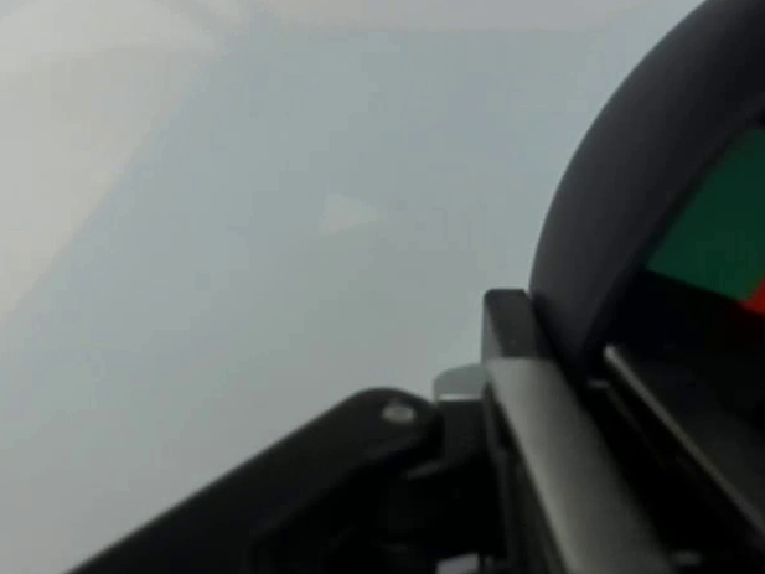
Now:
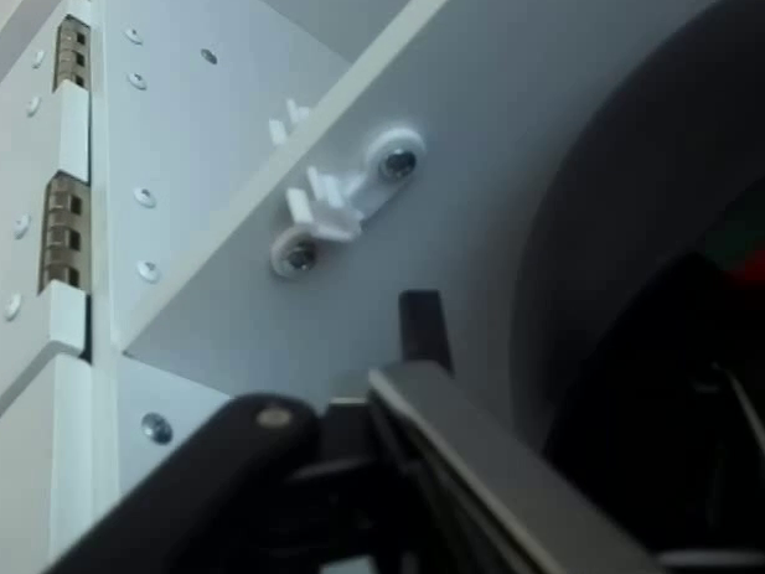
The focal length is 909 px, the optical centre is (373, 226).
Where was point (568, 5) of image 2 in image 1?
out of view
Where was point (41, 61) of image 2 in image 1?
out of view
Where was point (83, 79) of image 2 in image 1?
out of view
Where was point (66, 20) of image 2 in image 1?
out of view
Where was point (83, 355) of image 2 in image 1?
out of view
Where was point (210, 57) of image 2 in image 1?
out of view
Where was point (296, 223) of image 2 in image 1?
out of view
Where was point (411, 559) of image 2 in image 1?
on the gripper
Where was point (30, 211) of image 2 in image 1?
out of view
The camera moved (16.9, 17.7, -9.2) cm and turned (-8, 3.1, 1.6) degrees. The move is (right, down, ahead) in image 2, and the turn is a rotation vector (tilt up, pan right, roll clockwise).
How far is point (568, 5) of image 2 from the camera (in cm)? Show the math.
In image 1: out of view, so can't triangulate
Depth by eye ≈ 17.1 cm
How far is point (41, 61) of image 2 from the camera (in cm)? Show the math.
In image 1: out of view, so can't triangulate
Depth by eye ≈ 32.1 cm
